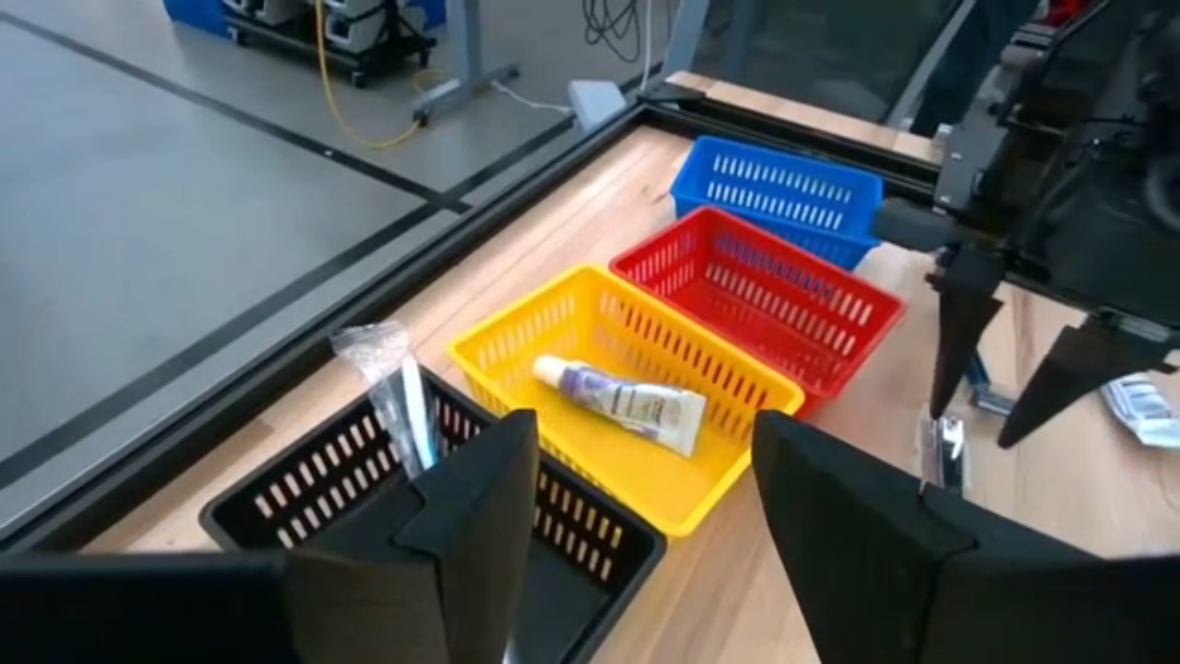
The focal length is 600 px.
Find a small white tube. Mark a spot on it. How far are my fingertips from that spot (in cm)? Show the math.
Where the fingertips would meet: at (650, 441), depth: about 11.0 cm
Small white tube: at (657, 412), depth: about 32.6 cm
Forward = object depth - fingertip depth = 32.6 - 11.0 = 21.6 cm
Right of the fingertips: about 2.4 cm
Down from the fingertips: about 2.2 cm
Straight-line distance = sqrt(forward^2 + right^2 + down^2) = sqrt(21.6^2 + 2.4^2 + 2.2^2) = 21.8 cm
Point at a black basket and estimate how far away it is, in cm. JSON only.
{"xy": [596, 552], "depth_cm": 26.3}
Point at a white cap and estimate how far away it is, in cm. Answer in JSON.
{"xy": [550, 366], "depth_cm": 35.1}
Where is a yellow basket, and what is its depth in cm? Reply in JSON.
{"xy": [587, 320], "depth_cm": 37.7}
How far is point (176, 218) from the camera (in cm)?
186.2
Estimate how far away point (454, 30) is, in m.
2.648
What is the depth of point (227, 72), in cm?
270.8
